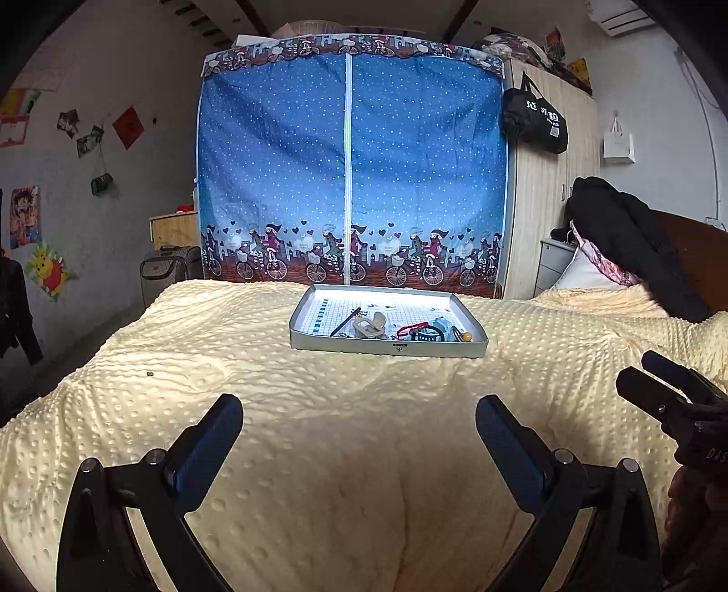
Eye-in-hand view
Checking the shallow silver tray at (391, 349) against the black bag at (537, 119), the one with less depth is the shallow silver tray.
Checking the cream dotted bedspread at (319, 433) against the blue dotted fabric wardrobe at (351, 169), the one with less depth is the cream dotted bedspread.
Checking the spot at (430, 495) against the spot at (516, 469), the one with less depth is the spot at (516, 469).
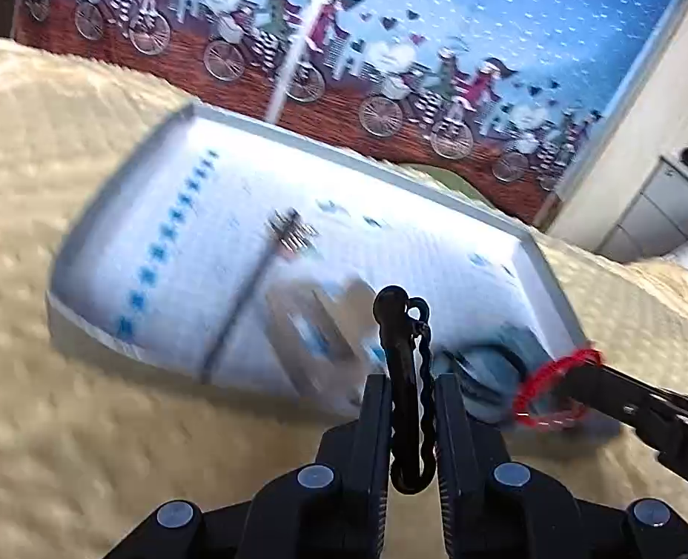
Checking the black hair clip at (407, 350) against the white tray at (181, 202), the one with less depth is the black hair clip.
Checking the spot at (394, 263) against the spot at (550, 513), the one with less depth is the spot at (550, 513).
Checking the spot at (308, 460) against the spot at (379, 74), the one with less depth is the spot at (308, 460).
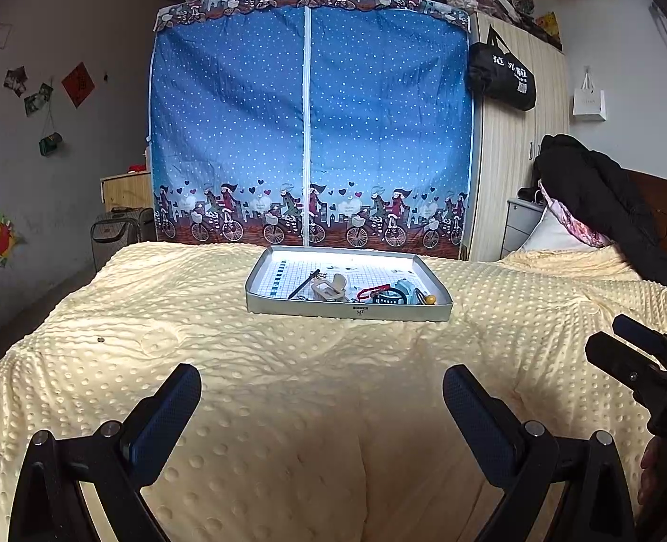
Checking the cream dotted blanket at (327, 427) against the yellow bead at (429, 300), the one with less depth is the cream dotted blanket.
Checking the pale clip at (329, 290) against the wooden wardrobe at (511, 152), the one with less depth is the pale clip.
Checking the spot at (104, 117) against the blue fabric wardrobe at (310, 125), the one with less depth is the blue fabric wardrobe at (310, 125).
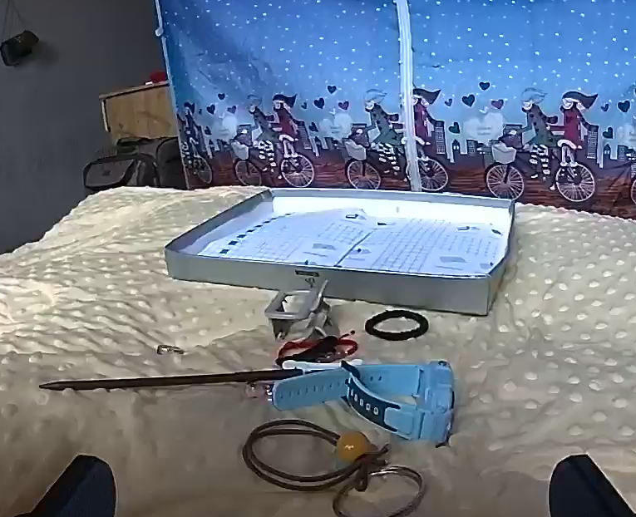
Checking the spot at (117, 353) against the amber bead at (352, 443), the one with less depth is the amber bead at (352, 443).
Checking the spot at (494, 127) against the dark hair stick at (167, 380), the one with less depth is the dark hair stick at (167, 380).
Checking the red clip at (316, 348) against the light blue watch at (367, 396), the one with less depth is the light blue watch.
